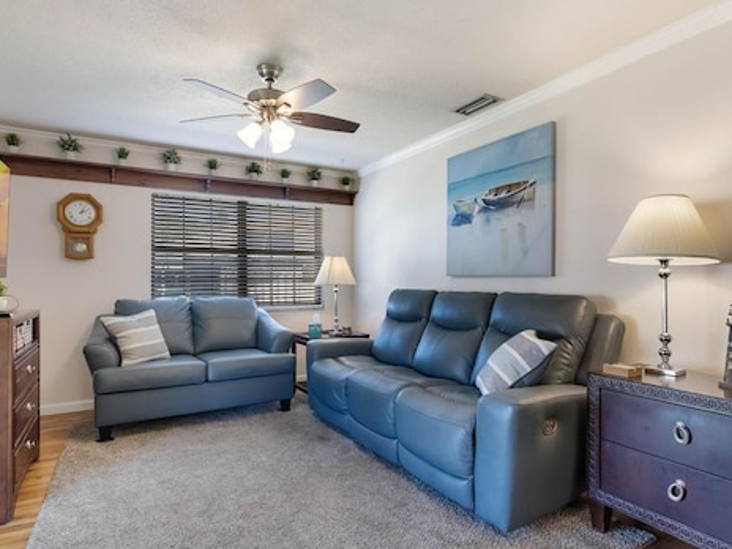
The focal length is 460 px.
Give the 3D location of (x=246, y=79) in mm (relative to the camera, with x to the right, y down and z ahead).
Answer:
(-735, -1193, 2837)

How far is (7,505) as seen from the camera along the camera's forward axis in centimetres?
207

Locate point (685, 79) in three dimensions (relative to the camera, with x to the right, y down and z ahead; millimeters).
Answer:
(1594, -970, 2364)

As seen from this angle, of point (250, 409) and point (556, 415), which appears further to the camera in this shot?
point (250, 409)

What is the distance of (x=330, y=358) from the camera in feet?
11.8

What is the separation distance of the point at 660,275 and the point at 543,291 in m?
0.86

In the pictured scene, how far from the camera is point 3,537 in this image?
197 centimetres

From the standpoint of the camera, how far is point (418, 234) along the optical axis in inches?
167

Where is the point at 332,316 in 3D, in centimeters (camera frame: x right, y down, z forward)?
(-39, 49, 522)

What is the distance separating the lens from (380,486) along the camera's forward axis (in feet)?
8.17

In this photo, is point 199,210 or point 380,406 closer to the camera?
point 380,406

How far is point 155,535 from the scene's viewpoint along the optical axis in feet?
6.49

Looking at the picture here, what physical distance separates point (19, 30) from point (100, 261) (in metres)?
2.16

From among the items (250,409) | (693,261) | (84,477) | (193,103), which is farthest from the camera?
(250,409)

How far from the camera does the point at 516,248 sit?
323 cm

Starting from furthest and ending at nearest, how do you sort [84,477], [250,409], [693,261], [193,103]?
[250,409] > [193,103] > [84,477] > [693,261]

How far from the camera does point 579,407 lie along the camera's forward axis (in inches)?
86.7

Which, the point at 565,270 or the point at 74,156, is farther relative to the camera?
the point at 74,156

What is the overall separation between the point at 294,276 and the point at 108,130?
7.29 ft

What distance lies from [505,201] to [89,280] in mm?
3556

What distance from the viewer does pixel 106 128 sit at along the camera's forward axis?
3.77 meters

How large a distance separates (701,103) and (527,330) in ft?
4.60

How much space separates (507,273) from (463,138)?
1204 mm
